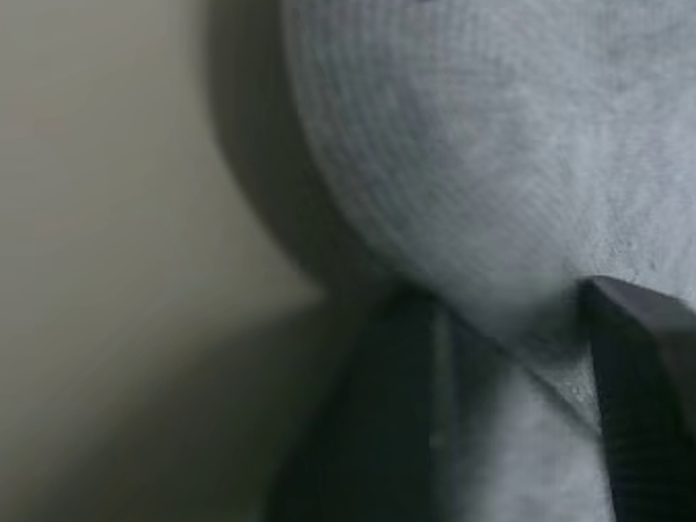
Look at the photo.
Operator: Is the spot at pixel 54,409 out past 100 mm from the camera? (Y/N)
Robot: N
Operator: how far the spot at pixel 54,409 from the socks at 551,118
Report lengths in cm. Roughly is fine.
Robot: Estimated: 6 cm.
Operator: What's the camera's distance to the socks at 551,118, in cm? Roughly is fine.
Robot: Roughly 9 cm.
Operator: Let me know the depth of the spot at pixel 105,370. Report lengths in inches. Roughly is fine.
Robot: Looks like 3 in.
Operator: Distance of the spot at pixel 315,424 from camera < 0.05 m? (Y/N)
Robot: N
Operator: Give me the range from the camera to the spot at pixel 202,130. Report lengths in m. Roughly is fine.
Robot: It's about 0.08 m away.
